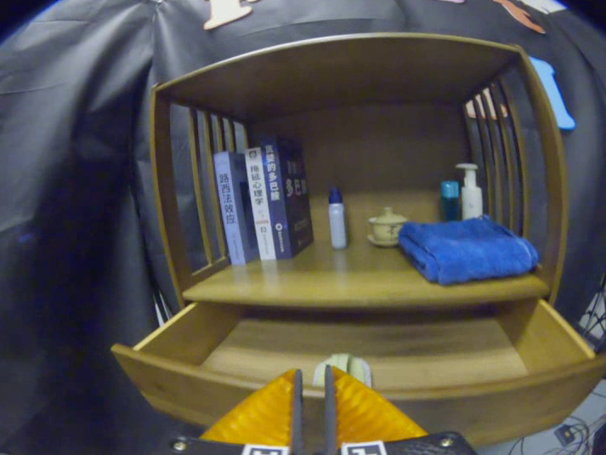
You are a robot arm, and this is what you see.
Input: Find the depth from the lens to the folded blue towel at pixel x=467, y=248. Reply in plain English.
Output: Depth: 12.7 inches.
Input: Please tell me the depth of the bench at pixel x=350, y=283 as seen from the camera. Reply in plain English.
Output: The camera is 14.9 inches from the bench at pixel x=350, y=283.
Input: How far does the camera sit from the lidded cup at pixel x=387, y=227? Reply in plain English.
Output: 21.3 inches, roughly.
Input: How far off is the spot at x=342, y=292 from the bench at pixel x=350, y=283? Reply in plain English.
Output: Around 1.5 inches, point to point.
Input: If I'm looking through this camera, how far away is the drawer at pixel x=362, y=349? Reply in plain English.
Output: About 15.1 inches from the camera.
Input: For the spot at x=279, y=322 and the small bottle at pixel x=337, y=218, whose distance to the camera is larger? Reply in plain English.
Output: The small bottle at pixel x=337, y=218 is farther.
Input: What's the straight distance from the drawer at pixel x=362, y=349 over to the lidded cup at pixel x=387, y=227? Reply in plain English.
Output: Looks like 10.9 inches.
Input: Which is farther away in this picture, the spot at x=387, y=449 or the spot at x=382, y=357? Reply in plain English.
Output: The more distant is the spot at x=382, y=357.
